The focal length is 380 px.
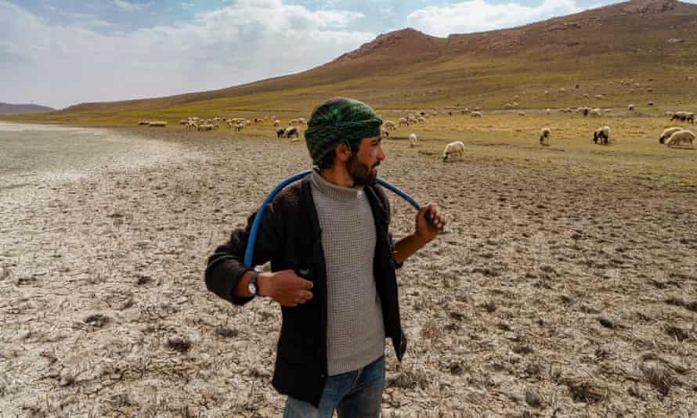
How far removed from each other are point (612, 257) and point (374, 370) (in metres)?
7.11

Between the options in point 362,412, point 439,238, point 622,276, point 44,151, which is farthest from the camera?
point 44,151

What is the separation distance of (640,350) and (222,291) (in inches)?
192

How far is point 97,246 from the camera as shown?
24.6 feet

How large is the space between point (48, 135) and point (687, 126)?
58725 millimetres

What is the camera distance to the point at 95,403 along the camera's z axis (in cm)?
341

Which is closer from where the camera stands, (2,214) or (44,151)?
(2,214)

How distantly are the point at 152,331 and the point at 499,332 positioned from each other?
4.26 metres

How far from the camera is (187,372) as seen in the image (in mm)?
3906

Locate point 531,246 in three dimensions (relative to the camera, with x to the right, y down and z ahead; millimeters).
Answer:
(3745, 778, 7816)

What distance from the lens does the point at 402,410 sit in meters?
3.48

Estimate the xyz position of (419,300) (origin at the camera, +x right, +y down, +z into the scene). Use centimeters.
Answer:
(104, 133, 557)

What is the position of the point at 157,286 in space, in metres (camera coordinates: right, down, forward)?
(-2.93, 1.19, 5.84)

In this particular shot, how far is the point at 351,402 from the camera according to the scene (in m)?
2.04

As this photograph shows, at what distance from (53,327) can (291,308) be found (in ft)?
14.4

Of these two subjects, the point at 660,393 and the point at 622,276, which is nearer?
the point at 660,393

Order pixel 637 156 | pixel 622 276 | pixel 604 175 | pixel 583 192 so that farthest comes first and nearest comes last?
pixel 637 156 → pixel 604 175 → pixel 583 192 → pixel 622 276

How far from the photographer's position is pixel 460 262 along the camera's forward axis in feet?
23.2

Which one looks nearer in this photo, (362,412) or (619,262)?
(362,412)

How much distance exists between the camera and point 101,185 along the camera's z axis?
44.1ft

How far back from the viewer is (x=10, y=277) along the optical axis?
19.6 ft

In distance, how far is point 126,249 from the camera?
737 centimetres

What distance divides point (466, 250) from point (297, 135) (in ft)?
85.6
